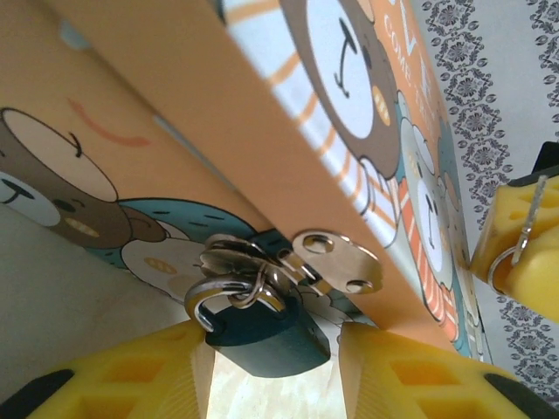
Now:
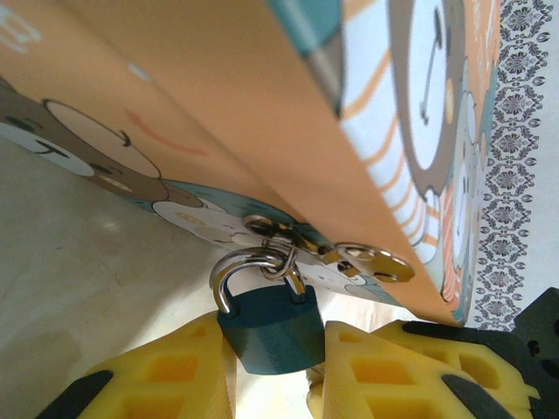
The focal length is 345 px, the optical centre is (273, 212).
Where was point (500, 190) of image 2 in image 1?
[489, 200]
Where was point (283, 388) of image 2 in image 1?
out of view
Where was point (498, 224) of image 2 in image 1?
hidden
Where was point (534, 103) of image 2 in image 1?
[494, 117]
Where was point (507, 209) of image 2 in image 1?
hidden
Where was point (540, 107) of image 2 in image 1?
[499, 120]
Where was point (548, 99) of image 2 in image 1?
[504, 111]
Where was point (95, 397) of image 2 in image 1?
on the gripper
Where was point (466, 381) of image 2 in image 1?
on the gripper
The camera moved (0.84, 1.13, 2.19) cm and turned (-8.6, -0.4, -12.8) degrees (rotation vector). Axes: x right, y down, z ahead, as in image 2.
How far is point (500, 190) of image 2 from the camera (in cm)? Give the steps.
Match in image 1: (489, 200)
Lens distortion: small
Corrected for the turn = (489, 200) rotated by (8.6, 0.4, 12.8) degrees = (497, 197)
Shift in y = 197 - 190 = 7 px, too small to triangulate
Depth ≈ 56.5 cm
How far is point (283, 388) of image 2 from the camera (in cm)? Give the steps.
Match in image 1: out of view, so can't triangulate
Depth ≈ 16.3 cm
